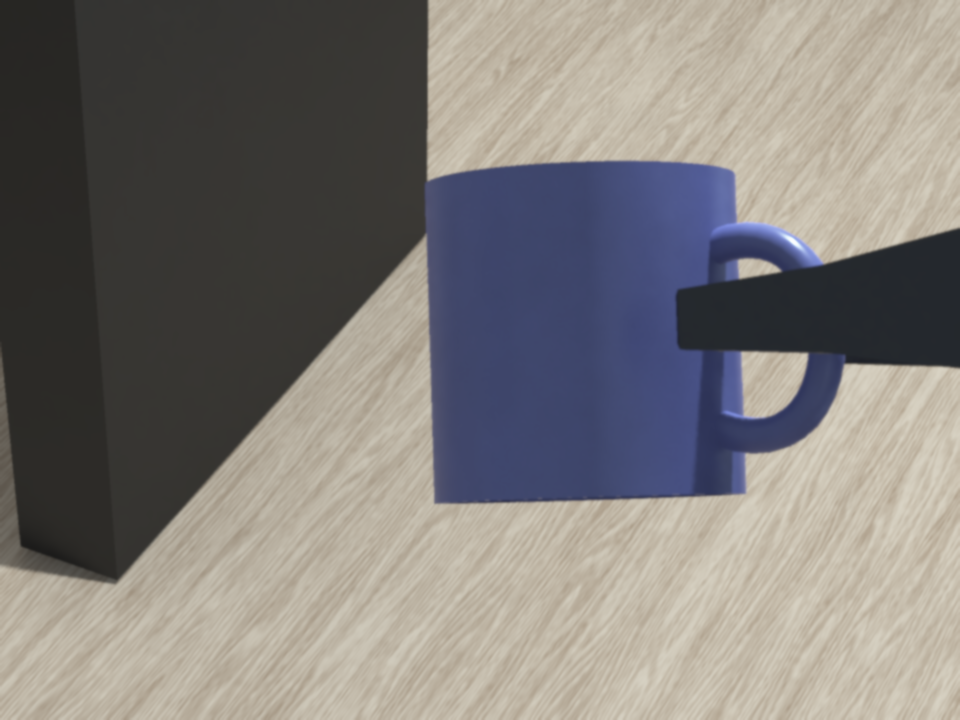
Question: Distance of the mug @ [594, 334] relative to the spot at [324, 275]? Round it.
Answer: 1.4 m.

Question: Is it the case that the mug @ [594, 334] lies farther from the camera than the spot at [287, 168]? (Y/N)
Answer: N.

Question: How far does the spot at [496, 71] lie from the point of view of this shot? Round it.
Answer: 2.6 m.

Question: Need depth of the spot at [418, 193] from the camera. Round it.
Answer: 2.4 m.

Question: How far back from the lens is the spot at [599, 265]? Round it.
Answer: 0.8 m.

